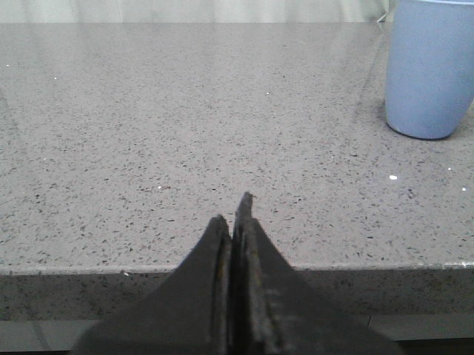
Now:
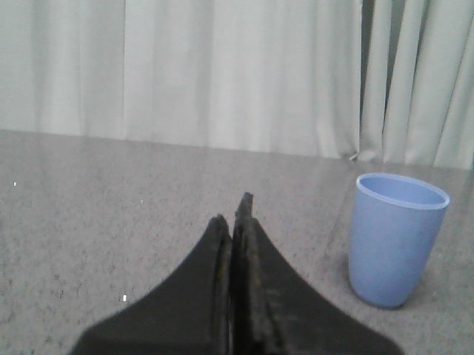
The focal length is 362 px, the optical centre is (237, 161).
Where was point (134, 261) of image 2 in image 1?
[144, 119]
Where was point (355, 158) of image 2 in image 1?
[383, 20]
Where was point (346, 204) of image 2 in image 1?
[377, 59]
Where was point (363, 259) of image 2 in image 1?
[405, 87]
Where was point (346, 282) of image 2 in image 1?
[382, 122]
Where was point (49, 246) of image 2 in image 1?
[50, 112]
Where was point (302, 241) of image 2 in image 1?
[329, 92]
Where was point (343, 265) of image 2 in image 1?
[377, 109]
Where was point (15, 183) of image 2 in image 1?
[9, 65]
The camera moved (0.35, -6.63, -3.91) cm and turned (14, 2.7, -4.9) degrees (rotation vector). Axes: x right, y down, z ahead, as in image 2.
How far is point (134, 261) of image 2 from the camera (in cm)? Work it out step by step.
In image 1: (144, 119)
Lens distortion: small
Corrected for the turn = (144, 119) rotated by (-14, -2.7, 4.9) degrees = (126, 199)
Parallax in y = 199 − 261 = -62 px
Pixels from centre = 199 − 161 = 38 px
Depth = (focal length × move down − pixels from centre × move ahead) ÷ parallax = (362 × (-6.63) − 38 × (-3.91)) ÷ (-62) = (-2400.06 − (-148.58)) ÷ (-62) = -2251.48 ÷ (-62) = 36.3 cm
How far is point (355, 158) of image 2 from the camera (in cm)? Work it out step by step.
In image 1: (383, 20)
Lens distortion: small
Corrected for the turn = (383, 20) rotated by (-14, -2.7, 4.9) degrees = (363, 127)
Parallax in y = 127 − 158 = -31 px
Pixels from centre = 127 − 161 = -34 px
Depth = (focal length × move down − pixels from centre × move ahead) ÷ parallax = (362 × (-6.63) − (-34) × (-3.91)) ÷ (-31) = (-2400.06 − 132.94) ÷ (-31) = -2533 ÷ (-31) = 81.7 cm
